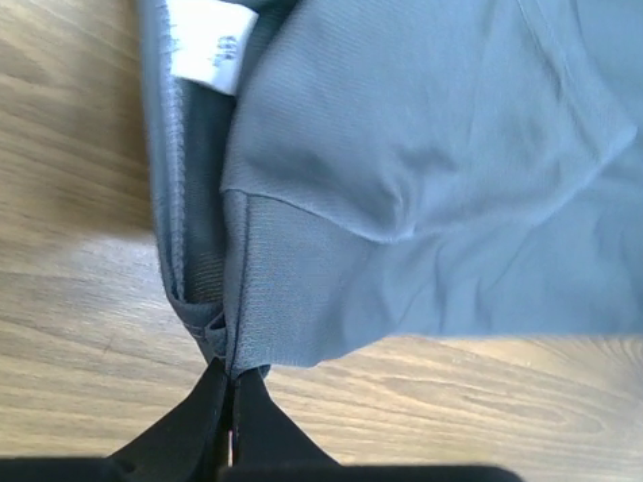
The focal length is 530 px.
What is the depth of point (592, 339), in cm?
36.2
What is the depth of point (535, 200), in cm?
26.5
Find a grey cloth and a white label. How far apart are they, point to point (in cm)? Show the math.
Grey cloth: at (424, 165), depth ≈ 22.6 cm
White label: at (212, 30), depth ≈ 16.7 cm
Offset across the image ≈ 9.0 cm
Depth offset = 22.6 - 16.7 = 5.9 cm
Total distance = √(offset across the image² + depth offset²) = √(9.0² + 5.9²) = 10.8 cm
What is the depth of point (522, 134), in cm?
24.5
